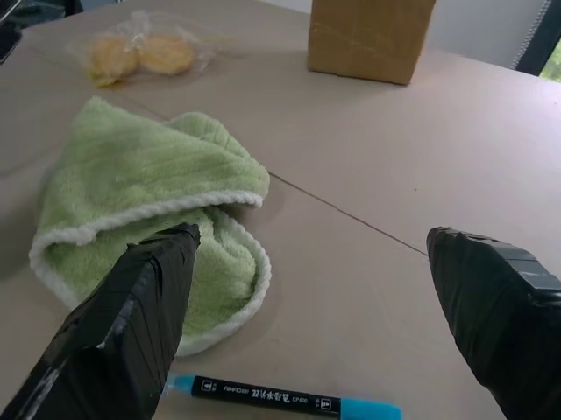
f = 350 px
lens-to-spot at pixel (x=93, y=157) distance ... 9 inches
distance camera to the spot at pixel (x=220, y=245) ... 8 inches
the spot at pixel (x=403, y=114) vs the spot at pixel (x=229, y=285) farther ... the spot at pixel (x=403, y=114)
